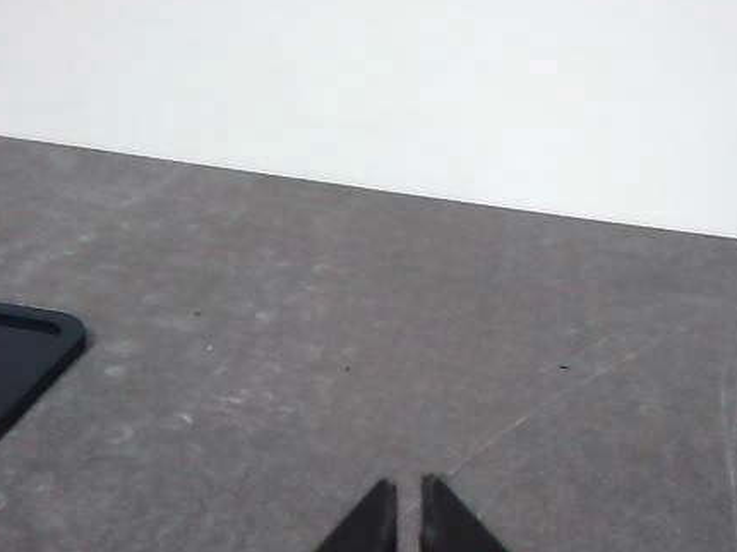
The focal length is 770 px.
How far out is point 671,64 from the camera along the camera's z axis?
640 millimetres

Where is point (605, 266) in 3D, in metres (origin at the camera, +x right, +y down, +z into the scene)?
(0.189, -0.008, 0.610)

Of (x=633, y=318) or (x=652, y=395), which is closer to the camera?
(x=652, y=395)

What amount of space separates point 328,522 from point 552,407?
0.154 meters

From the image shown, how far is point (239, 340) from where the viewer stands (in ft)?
1.493

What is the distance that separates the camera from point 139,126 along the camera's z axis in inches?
28.95

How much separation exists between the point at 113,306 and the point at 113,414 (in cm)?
11.5

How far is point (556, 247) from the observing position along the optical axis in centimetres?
64.0

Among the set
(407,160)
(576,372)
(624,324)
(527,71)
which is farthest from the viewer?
(407,160)

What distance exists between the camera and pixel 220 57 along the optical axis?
0.699 metres

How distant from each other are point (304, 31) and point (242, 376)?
1.207 feet

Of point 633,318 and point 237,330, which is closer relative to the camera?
point 237,330

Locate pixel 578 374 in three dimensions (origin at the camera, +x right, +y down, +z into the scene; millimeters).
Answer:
(124, 58, 450)

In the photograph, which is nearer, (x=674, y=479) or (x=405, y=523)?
(x=405, y=523)

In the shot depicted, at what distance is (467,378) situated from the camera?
438mm

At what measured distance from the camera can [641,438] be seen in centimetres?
39.7

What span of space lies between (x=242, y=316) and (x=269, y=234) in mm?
139

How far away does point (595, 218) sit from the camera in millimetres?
703

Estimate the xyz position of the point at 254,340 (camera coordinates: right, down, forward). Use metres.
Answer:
(-0.067, 0.038, 0.457)

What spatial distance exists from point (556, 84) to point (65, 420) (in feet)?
1.566

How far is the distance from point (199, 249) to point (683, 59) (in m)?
0.417

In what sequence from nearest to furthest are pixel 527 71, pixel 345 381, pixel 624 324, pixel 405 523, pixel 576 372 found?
pixel 405 523, pixel 345 381, pixel 576 372, pixel 624 324, pixel 527 71

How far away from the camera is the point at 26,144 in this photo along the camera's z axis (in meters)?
0.750
